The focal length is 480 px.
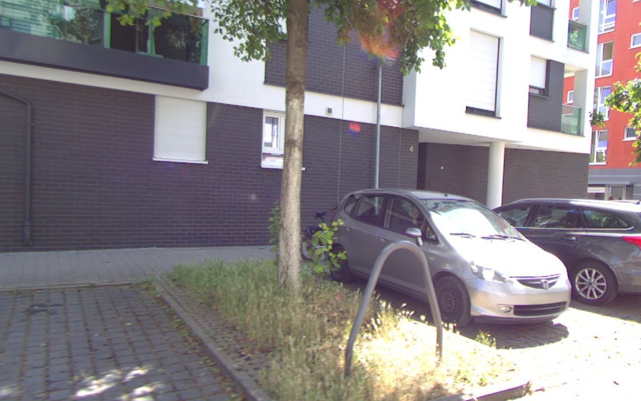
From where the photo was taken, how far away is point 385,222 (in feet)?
22.5

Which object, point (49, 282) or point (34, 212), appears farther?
point (34, 212)

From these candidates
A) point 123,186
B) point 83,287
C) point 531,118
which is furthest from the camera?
point 531,118

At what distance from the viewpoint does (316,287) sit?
576 cm

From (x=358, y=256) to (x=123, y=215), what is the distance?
5194mm

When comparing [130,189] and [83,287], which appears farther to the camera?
[130,189]

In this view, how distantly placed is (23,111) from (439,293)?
25.5 feet

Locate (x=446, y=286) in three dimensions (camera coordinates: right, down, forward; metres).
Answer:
(1.46, 0.95, 5.46)

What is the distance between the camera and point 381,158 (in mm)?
12661

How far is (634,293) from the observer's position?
301 inches

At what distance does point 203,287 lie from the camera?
6.07 metres

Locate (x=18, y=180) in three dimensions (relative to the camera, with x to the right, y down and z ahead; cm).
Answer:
(-540, -33, 864)

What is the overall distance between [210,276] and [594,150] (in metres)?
34.7

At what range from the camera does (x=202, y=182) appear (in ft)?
33.7

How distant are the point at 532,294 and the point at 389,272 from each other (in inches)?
74.4

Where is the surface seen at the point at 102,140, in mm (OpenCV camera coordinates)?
(-4192, -1104, 9283)

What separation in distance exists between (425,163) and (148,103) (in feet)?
31.2

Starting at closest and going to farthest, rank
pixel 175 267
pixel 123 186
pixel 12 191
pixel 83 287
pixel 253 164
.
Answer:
1. pixel 83 287
2. pixel 175 267
3. pixel 12 191
4. pixel 123 186
5. pixel 253 164

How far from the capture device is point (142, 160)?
964 cm

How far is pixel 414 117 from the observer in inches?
491

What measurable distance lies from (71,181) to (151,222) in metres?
1.63

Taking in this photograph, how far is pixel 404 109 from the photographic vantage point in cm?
1270

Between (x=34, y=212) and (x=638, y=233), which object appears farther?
(x=34, y=212)
